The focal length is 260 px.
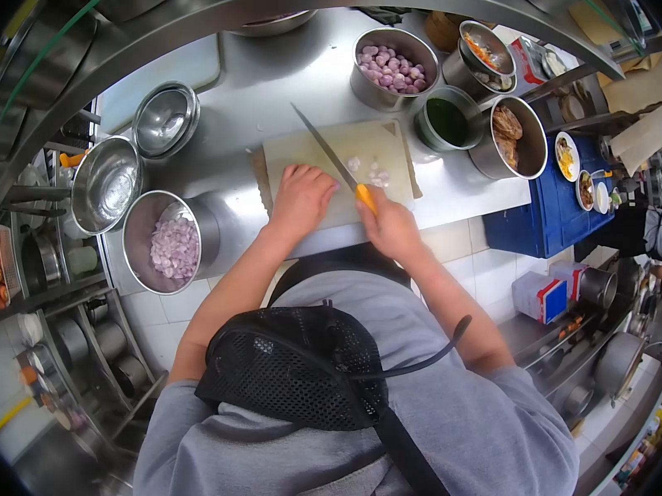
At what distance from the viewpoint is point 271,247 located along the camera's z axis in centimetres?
39.9

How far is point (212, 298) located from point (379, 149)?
0.43 meters

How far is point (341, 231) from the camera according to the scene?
1.756 ft

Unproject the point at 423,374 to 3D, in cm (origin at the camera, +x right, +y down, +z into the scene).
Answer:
(9.5, 13.2, 23.1)

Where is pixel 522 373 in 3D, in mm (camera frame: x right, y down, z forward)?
(274, 183, 257)

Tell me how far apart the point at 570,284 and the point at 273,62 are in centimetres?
226.1

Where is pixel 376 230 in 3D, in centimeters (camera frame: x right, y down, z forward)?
(7.7, -3.0, 43.3)

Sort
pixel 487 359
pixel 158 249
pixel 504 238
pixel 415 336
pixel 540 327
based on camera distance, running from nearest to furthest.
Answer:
pixel 415 336 < pixel 487 359 < pixel 158 249 < pixel 504 238 < pixel 540 327

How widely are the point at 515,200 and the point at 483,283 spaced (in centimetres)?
113.7

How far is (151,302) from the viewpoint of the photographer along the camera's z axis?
1312 millimetres

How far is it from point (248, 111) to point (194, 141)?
145mm

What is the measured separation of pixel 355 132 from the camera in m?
0.49

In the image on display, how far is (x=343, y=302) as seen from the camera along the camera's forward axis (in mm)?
326

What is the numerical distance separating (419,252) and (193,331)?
1.218 feet

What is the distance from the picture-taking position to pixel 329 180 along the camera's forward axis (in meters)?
0.44

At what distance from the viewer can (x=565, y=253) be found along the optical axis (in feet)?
4.88

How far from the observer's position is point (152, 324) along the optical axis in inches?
52.04

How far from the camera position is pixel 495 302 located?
1.58m

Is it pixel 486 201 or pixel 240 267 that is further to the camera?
pixel 486 201

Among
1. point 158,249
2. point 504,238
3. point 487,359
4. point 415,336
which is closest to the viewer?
point 415,336

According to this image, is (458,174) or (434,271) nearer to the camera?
(434,271)

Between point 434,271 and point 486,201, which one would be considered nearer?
point 434,271

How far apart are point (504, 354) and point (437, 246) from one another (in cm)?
128.2
